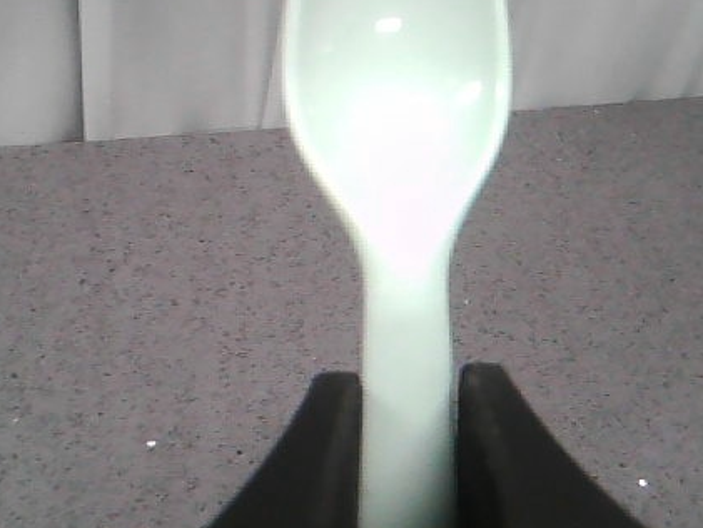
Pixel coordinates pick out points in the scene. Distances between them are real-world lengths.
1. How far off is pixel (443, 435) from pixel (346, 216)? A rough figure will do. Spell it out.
Four centimetres
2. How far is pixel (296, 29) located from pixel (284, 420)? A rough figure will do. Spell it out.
Thirty-seven centimetres
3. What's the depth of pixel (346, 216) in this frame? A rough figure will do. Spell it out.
Thirteen centimetres
